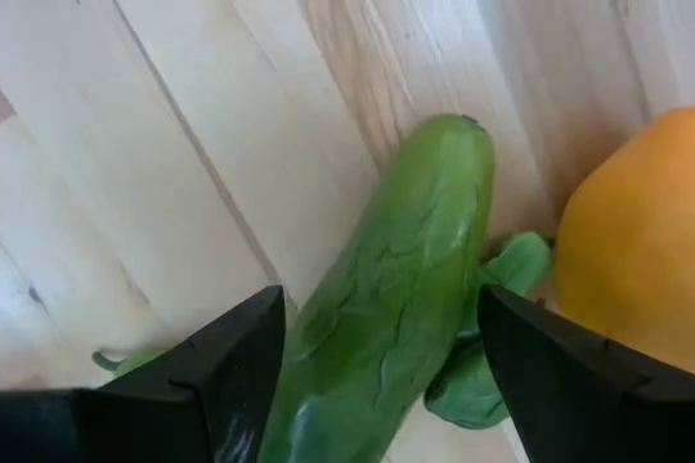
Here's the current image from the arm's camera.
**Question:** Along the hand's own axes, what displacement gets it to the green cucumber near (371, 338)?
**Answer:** left 0.004 metres; down 0.004 metres; back 0.009 metres

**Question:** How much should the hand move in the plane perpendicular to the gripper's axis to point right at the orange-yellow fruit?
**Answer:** right 0.056 metres; up 0.025 metres

